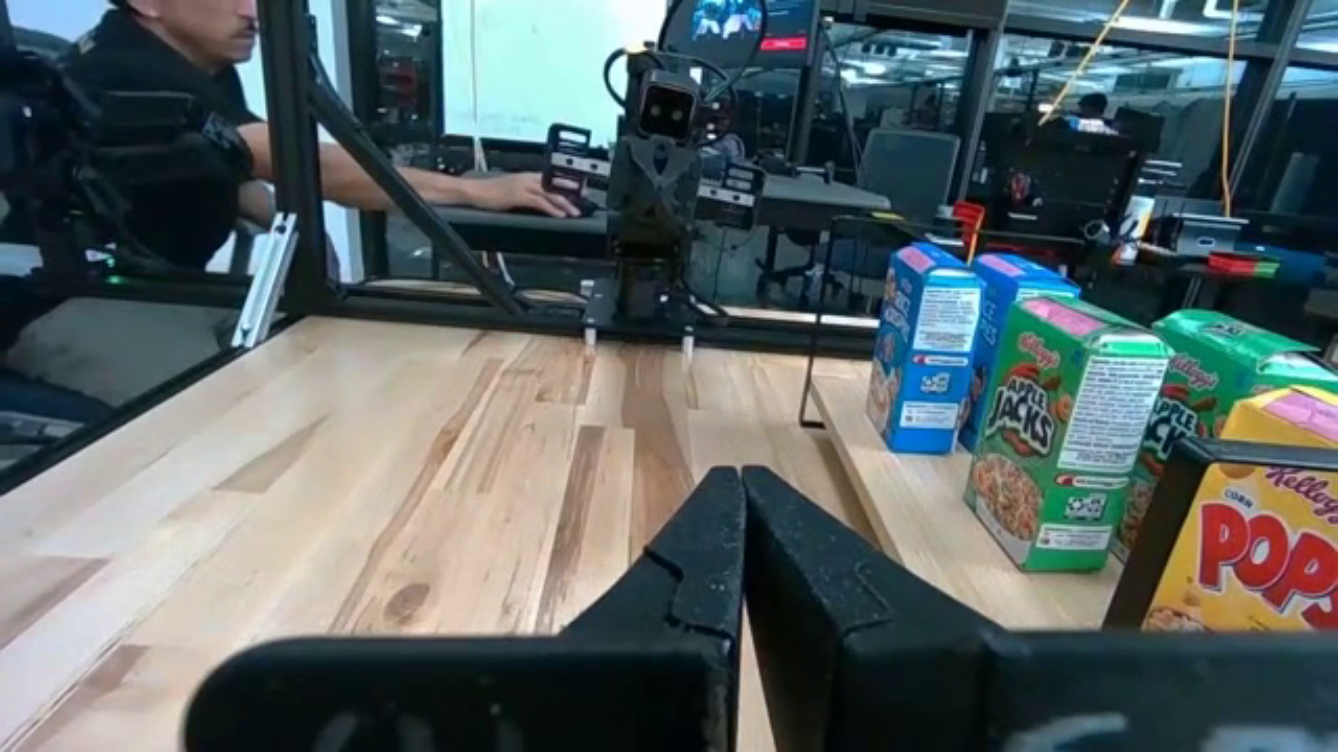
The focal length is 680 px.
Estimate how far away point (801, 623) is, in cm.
7.0
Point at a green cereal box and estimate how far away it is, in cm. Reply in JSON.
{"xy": [1079, 368], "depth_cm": 30.2}
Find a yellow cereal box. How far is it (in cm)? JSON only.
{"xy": [1251, 565], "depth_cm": 23.4}
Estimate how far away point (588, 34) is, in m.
2.937
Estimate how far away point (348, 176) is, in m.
0.766
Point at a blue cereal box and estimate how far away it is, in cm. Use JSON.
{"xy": [935, 291], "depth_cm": 41.4}
